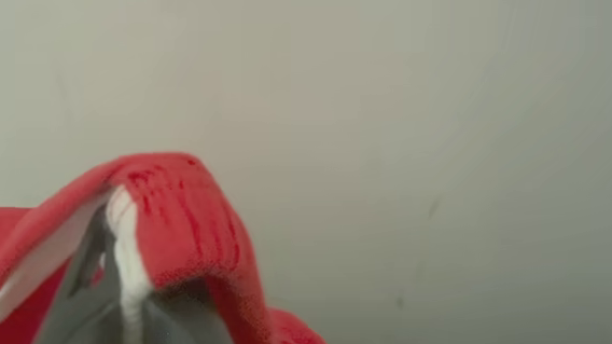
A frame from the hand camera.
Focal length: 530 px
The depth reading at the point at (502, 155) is 35.3 cm.
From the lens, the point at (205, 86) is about 35.4 cm away.
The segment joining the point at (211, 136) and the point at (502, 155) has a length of 17.9 cm.
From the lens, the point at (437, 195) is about 37.8 cm away.
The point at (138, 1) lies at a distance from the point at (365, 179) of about 19.1 cm.
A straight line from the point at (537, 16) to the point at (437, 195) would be 12.3 cm long.
